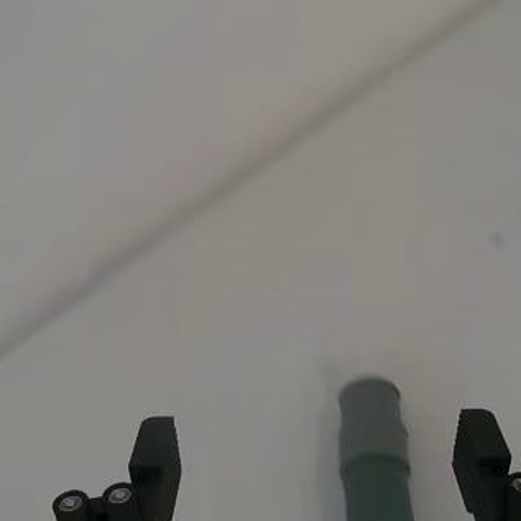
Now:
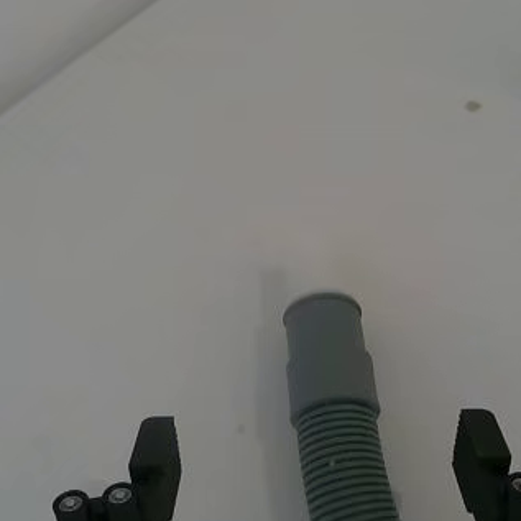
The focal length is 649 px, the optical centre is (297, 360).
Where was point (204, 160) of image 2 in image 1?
[281, 291]
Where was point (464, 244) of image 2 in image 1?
[488, 347]
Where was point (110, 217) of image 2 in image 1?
[208, 336]
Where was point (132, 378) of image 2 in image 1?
[218, 455]
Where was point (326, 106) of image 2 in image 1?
[378, 246]
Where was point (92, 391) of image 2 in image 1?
[188, 465]
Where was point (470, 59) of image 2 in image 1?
[497, 204]
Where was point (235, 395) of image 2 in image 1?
[298, 467]
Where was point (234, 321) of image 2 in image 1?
[299, 411]
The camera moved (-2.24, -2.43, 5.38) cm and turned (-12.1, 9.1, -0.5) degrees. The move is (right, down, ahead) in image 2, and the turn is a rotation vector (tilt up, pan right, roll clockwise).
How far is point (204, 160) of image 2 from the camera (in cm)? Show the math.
Match in image 1: (281, 291)
Lens distortion: small
Without the rotation = (281, 291) rotated by (12.1, -9.1, 0.5) degrees = (174, 144)
Shift in x = 174 − 204 = -30 px
Pixels from centre = 174 − 297 = -123 px
Depth = (focal length × move right − pixels from centre × move ahead) / shift = (649 × (-2.24) − (-123) × 5.38) / (-30) = (-1453.76 − (-661.74)) / (-30) = -792.02 / (-30) = 26.4 cm
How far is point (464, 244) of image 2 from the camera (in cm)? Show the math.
Match in image 1: (488, 347)
Lens distortion: small
Without the rotation = (488, 347) rotated by (12.1, -9.1, 0.5) degrees = (384, 211)
Shift in x = 384 − 464 = -80 px
Pixels from centre = 384 − 297 = 87 px
Depth = (focal length × move right − pixels from centre × move ahead) / shift = (649 × (-2.24) − 87 × 5.38) / (-80) = (-1453.76 − 468.06) / (-80) = -1921.82 / (-80) = 24.0 cm
